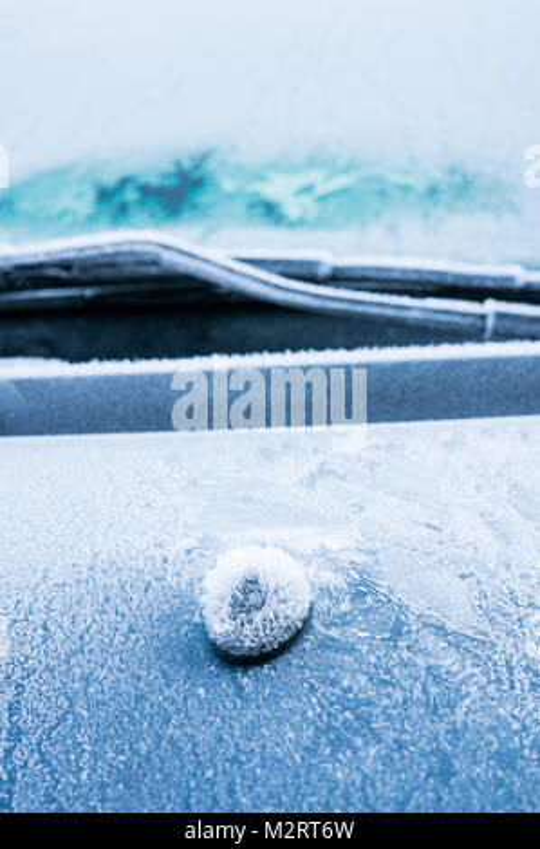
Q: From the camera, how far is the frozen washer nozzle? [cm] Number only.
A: 18.3
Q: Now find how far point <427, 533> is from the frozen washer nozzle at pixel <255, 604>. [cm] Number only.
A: 5.4
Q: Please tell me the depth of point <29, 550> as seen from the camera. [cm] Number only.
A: 21.2
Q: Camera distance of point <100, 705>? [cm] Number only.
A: 17.7
